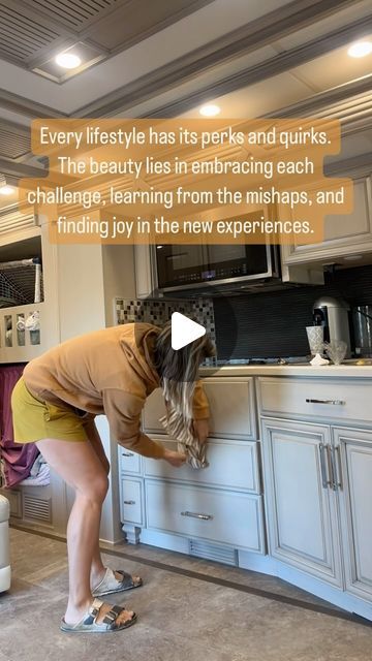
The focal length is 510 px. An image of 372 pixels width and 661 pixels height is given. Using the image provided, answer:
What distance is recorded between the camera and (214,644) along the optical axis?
1.79 meters

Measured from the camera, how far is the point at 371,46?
1.80 metres

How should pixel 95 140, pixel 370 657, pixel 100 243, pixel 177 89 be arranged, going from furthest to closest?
pixel 100 243, pixel 95 140, pixel 177 89, pixel 370 657

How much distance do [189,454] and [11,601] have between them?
98 cm

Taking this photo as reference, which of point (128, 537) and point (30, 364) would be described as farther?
point (128, 537)

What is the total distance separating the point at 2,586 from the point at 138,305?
1.61 meters

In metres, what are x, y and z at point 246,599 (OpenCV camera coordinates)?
(0.25, 1.10, 2.10)

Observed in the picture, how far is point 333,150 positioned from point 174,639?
6.66ft

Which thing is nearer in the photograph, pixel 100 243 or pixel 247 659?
pixel 247 659

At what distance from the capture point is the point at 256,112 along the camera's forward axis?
2279 mm

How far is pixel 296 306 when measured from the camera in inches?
111

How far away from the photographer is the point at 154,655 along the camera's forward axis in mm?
1750

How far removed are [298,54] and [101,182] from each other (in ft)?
4.53

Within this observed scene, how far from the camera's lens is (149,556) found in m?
2.62

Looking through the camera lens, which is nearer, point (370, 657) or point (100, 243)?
point (370, 657)

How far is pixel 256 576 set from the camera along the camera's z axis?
2312 mm

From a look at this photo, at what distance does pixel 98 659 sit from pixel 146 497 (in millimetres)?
992

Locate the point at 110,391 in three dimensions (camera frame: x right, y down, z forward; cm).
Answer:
(-27, 22, 180)

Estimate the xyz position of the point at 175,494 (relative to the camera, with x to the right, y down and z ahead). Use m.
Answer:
(-0.05, 0.83, 2.59)

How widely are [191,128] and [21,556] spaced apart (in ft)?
7.65

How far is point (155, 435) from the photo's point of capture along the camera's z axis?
2.74 m

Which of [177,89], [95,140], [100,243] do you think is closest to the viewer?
[177,89]

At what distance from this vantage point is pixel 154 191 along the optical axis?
9.13ft
